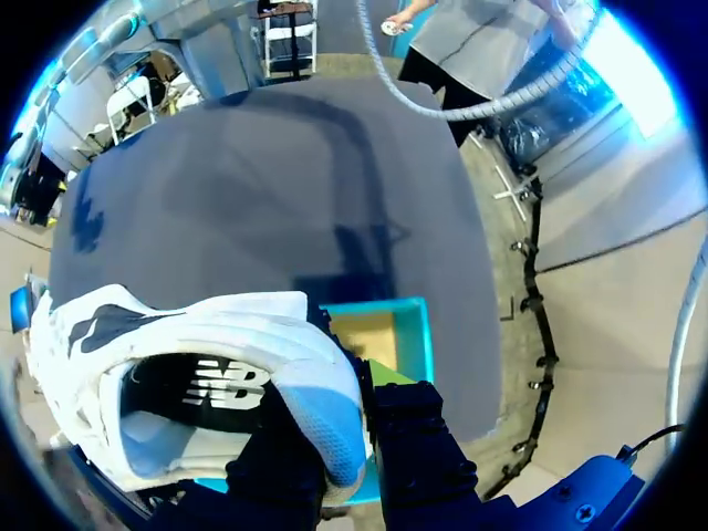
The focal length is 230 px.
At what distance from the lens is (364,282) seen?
0.417m

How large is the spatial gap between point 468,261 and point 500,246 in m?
1.173

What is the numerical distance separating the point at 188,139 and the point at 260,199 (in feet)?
1.133

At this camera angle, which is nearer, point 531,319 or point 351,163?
point 351,163

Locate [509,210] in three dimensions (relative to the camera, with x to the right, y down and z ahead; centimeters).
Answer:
(115.3, -44.2, 139.8)

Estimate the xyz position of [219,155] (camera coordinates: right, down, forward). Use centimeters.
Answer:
(-31.8, -27.7, 44.7)

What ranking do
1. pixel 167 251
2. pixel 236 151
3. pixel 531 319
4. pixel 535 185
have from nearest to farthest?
1. pixel 167 251
2. pixel 236 151
3. pixel 531 319
4. pixel 535 185

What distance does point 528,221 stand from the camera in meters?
1.402

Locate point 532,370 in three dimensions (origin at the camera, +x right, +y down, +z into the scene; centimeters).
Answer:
(130.2, 71.5, 120.3)

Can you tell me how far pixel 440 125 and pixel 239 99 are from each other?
0.581 meters

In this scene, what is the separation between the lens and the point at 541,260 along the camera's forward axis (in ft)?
3.744

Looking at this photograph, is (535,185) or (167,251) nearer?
(167,251)

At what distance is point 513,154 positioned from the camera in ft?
4.665

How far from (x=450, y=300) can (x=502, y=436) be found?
1.591m

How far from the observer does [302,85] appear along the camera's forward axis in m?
0.508

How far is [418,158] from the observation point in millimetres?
481

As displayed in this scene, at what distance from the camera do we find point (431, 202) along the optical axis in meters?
0.460

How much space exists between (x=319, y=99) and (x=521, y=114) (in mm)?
1780

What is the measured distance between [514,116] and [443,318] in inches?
78.62

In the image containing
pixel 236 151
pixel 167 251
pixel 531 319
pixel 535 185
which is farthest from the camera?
pixel 535 185

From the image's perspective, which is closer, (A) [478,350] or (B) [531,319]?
(A) [478,350]

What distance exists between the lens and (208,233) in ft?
1.347

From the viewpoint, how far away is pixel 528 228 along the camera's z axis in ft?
4.560
